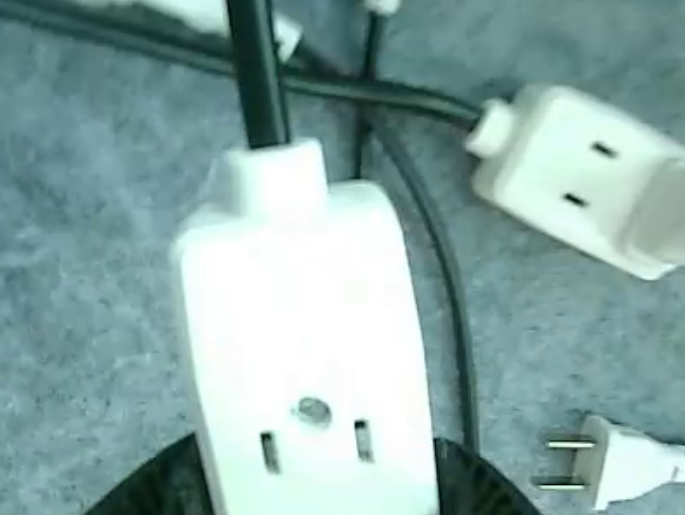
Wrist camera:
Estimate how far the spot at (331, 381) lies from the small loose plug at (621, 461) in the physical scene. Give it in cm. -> 13.5 centimeters
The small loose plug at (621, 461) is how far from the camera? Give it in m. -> Somewhere near 0.208 meters.
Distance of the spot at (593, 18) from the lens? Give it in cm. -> About 18.8 centimeters from the camera.
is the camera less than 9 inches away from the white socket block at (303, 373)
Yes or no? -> Yes.
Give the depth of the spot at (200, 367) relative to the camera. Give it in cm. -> Roughly 10.0 centimeters from the viewpoint.
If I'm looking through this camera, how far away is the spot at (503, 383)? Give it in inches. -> Close to 8.2 inches.
